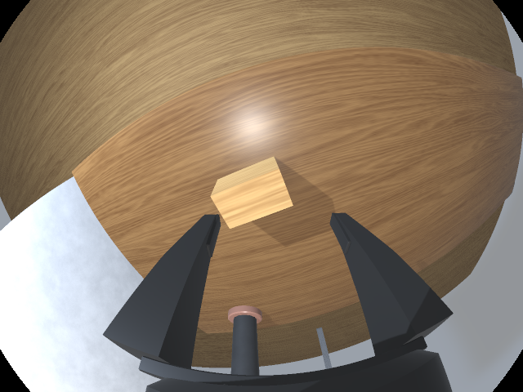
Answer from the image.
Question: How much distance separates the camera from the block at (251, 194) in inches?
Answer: Roughly 8.6 in.

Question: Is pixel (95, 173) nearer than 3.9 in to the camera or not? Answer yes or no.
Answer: No.

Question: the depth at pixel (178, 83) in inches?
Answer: Roughly 31.2 in.

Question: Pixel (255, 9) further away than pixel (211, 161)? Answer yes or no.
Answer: Yes.

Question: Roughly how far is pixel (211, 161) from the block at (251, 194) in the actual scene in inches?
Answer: Roughly 3.2 in.

